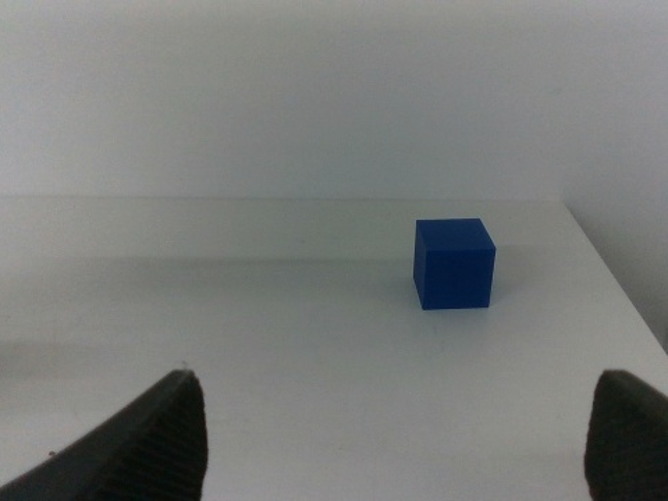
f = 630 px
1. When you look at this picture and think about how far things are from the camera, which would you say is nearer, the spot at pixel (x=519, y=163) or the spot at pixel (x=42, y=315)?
spot at pixel (x=42, y=315)
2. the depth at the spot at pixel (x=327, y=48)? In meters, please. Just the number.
0.585
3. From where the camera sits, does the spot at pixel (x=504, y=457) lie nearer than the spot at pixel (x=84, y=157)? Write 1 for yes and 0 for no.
1
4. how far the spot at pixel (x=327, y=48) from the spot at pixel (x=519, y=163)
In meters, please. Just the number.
0.224
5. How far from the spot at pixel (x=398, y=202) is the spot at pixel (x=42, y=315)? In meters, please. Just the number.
0.346
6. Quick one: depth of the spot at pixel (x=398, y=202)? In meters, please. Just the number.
0.649
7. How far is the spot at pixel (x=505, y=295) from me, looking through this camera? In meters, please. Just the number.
0.488
